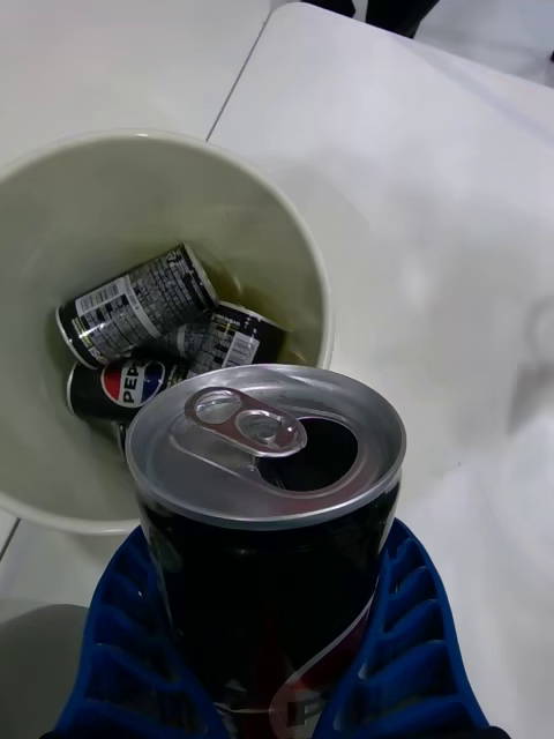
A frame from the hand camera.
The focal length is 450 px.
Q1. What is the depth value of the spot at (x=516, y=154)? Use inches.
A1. 20.4in

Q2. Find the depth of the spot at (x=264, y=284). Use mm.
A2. 306mm

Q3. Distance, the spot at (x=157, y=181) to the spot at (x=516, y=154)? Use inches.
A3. 17.6in

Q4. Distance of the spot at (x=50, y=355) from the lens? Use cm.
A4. 32.9cm

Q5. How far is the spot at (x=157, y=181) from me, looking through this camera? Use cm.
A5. 27.5cm

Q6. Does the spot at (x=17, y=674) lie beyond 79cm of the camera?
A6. no

